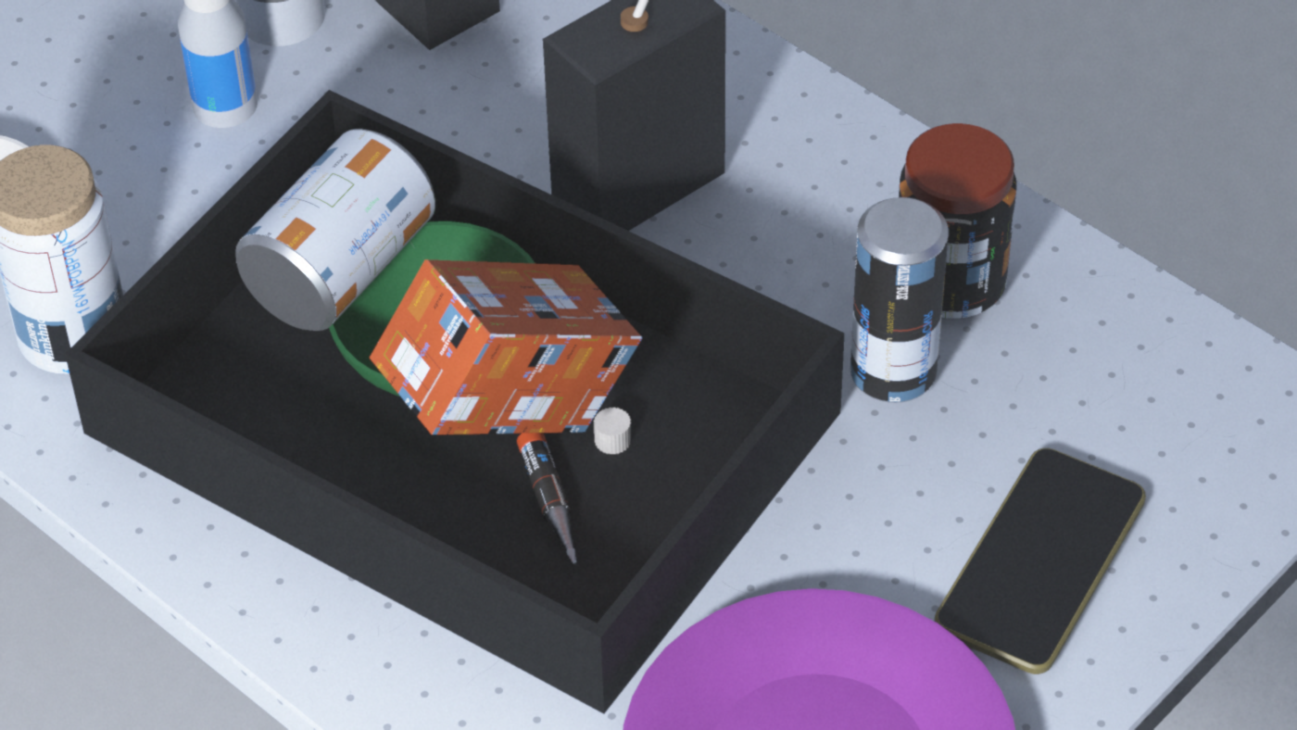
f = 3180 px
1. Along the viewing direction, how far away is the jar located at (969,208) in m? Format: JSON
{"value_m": 1.90}
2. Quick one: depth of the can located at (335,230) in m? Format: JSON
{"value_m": 1.88}
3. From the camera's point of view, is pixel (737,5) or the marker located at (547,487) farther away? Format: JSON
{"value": "pixel (737,5)"}
